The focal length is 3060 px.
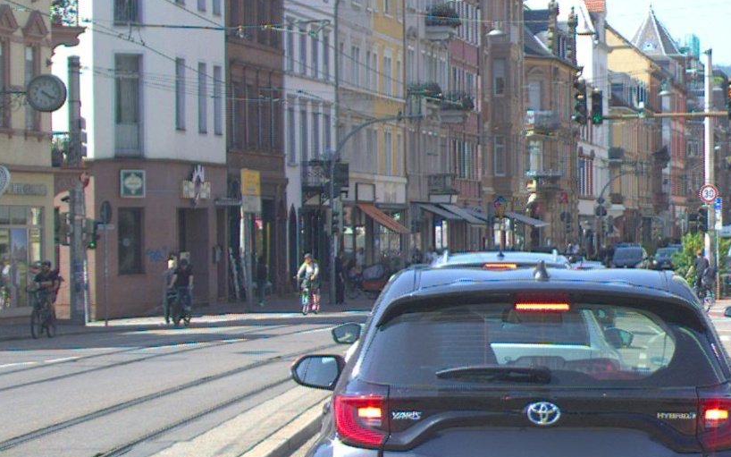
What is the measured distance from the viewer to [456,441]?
1031cm

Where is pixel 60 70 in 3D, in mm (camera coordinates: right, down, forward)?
(-7733, -3976, 78579)

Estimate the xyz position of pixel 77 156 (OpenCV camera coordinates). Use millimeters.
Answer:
(-7420, -1824, 79579)

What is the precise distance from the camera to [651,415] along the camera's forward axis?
10428 millimetres

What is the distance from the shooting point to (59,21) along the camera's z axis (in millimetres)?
77667

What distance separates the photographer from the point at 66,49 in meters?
78.7

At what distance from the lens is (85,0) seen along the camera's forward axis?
80.5 m

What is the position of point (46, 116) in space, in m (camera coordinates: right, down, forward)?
(-7.91, -2.75, 76.81)

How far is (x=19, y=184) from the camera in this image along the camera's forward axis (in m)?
73.9

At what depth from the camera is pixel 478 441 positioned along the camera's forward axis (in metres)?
10.4

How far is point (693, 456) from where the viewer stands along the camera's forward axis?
34.0 ft

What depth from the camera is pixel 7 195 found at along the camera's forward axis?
241ft
